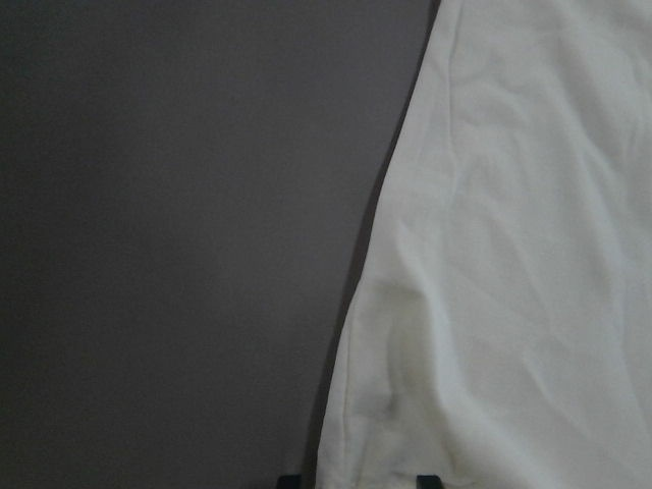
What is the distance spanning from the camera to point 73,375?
148 millimetres

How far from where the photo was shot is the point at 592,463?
178mm

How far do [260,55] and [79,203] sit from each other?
0.267 ft

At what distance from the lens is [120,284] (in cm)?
15.4

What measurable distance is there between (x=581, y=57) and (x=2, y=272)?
23.4 cm

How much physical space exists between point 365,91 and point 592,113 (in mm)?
99

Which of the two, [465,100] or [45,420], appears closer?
[45,420]

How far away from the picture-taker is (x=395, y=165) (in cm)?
17.8

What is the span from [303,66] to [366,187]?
51 mm

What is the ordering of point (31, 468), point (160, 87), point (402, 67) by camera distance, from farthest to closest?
point (402, 67) → point (160, 87) → point (31, 468)

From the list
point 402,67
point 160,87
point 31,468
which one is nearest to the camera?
point 31,468

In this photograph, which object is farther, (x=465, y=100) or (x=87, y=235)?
(x=465, y=100)

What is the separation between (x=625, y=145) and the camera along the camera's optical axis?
0.200 m

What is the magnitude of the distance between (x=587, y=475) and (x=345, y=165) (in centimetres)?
14.7

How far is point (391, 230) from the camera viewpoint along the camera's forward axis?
17.4cm

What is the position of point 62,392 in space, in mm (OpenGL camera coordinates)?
(-82, -45, -147)

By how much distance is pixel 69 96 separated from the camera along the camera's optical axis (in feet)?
0.519

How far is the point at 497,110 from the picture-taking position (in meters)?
0.190

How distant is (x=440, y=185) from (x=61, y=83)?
138mm

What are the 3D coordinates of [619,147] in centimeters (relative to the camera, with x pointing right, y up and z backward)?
(12.4, 4.2, -19.9)

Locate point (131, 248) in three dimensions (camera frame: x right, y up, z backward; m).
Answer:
(-0.064, 0.000, -0.156)

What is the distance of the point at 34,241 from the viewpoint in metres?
0.150

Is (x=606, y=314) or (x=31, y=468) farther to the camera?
(x=606, y=314)
